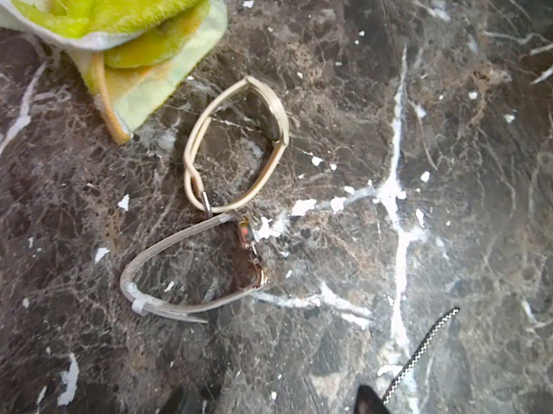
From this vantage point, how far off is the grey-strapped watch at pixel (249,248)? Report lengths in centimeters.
18.9 centimeters
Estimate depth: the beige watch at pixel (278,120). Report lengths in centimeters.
18.2 centimeters
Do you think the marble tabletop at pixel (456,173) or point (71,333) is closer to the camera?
point (71,333)
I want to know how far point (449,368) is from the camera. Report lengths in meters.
0.183 meters
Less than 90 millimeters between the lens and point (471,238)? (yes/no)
no
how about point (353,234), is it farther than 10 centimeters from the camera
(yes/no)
yes
